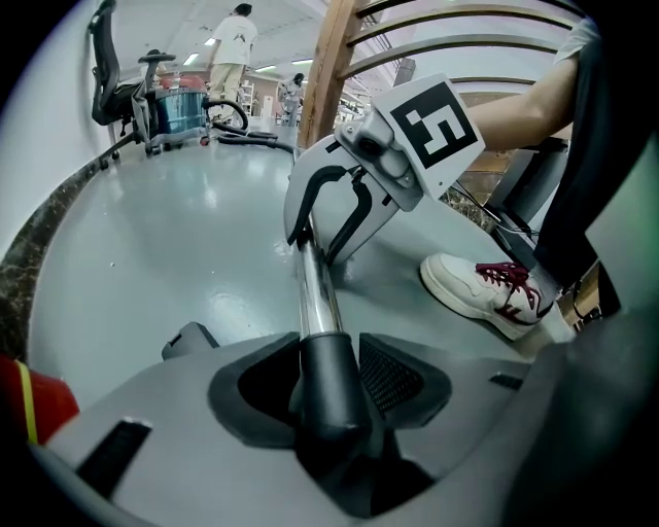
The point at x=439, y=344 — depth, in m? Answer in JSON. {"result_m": 0.165}
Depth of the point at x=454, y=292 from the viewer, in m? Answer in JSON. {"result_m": 0.199}
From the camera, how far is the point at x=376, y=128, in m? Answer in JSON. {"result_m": 0.094}
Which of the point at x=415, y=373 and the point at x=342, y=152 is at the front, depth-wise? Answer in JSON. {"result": "point at x=415, y=373"}
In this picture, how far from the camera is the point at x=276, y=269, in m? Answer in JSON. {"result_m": 0.194}
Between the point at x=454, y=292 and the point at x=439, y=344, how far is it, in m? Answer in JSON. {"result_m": 0.084}
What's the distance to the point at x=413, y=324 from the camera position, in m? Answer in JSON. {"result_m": 0.180}
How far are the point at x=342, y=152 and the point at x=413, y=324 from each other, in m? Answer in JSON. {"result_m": 0.214}
